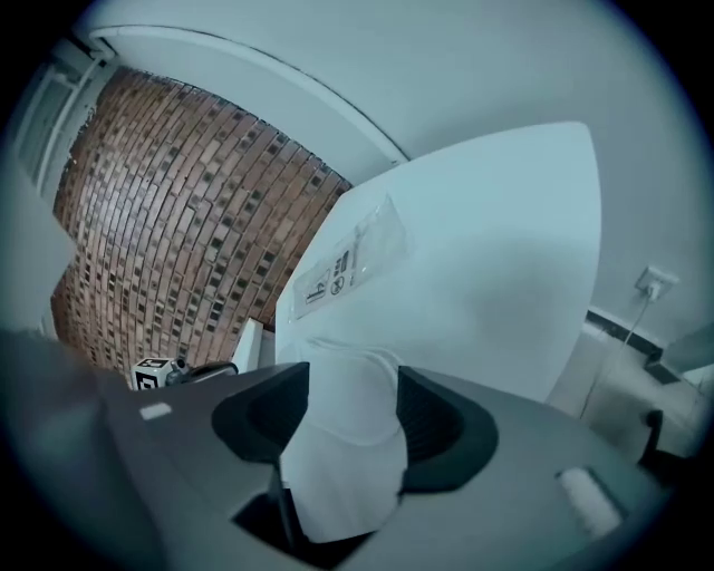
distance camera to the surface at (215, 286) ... 678 millimetres
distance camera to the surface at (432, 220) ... 202 millimetres
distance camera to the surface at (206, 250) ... 615 millimetres
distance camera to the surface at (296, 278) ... 653 millimetres
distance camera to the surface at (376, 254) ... 269 millimetres
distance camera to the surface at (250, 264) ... 721 millimetres
